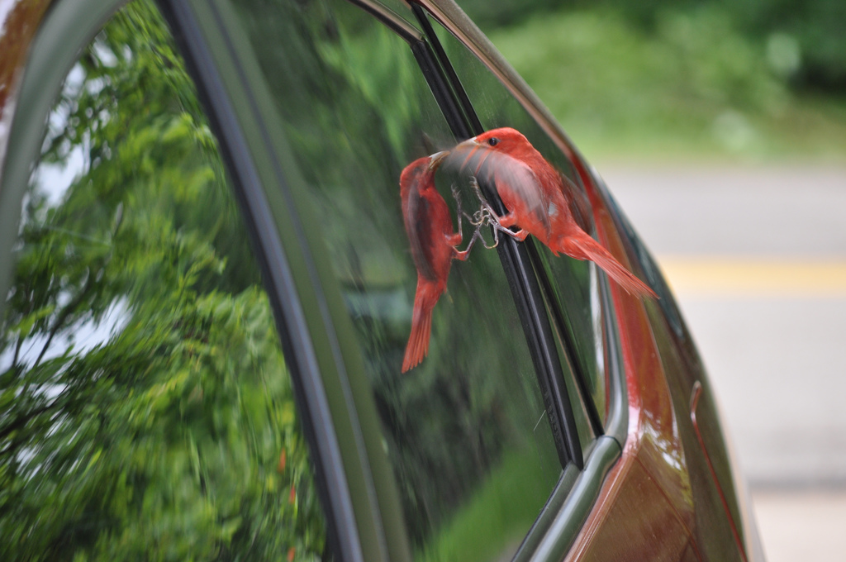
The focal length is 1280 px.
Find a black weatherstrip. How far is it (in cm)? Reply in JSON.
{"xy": [506, 251], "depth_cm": 89.9}
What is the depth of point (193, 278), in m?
0.698
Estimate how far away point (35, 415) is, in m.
0.638
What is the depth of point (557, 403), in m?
0.948
